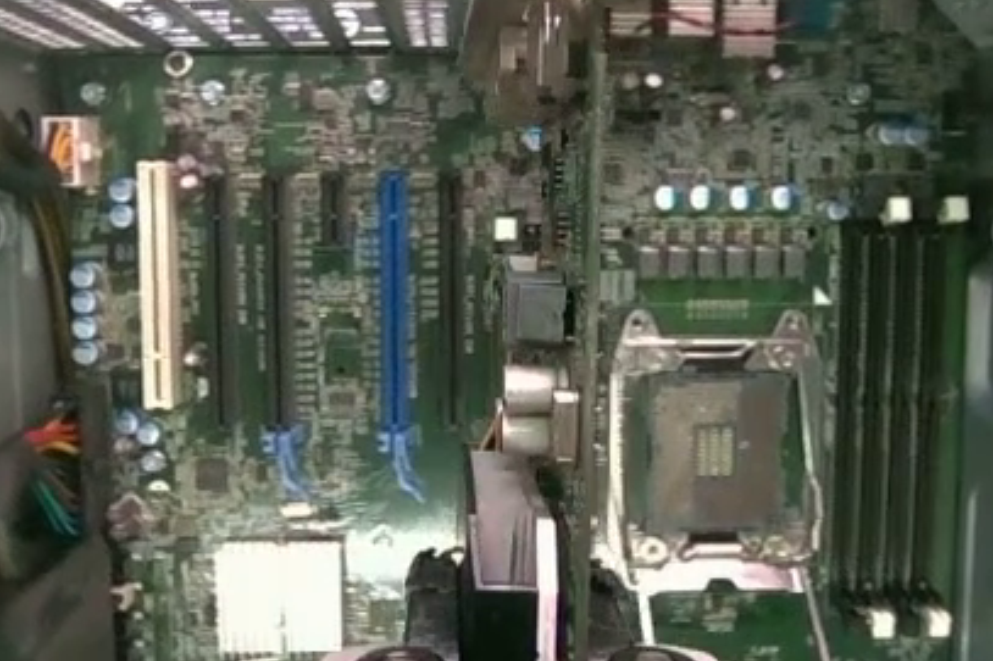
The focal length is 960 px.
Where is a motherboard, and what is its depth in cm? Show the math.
Pixel: (325, 257)
Edges: (74, 333), (960, 341)
Apparent size = sqrt((960 - 74)^2 + (341 - 333)^2) = 886 px
Actual size: about 31.7 cm
Distance from the camera = focal length * actual size / apparent size = 960 * 31.7 / 886 = 34.3 cm
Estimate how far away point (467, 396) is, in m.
0.345
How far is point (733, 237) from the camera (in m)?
0.343
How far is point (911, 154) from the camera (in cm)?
34.1
